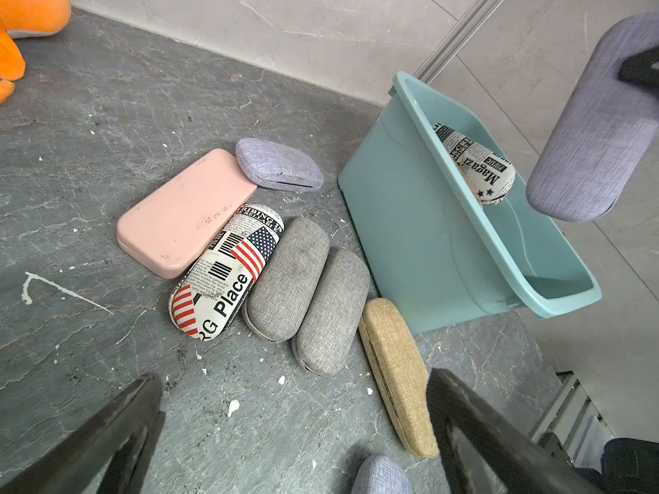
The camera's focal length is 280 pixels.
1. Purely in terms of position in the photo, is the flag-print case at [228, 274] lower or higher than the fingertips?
Higher.
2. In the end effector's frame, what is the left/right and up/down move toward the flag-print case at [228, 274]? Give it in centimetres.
Left by 6.4 centimetres; down by 6.1 centimetres.
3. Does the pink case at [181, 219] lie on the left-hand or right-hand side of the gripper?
Left.
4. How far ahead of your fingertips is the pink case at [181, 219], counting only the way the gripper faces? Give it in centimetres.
Approx. 18.8 centimetres.
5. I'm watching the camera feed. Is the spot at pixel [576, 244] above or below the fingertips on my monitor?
Above.
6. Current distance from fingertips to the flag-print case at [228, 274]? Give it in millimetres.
Approx. 180 millimetres.
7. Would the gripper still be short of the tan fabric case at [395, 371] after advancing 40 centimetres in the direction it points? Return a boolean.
False
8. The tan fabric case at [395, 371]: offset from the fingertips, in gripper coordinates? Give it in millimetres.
Right by 109 millimetres; down by 174 millimetres; forward by 146 millimetres.
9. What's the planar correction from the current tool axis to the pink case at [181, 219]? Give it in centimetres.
Left by 11.4 centimetres; down by 2.1 centimetres.
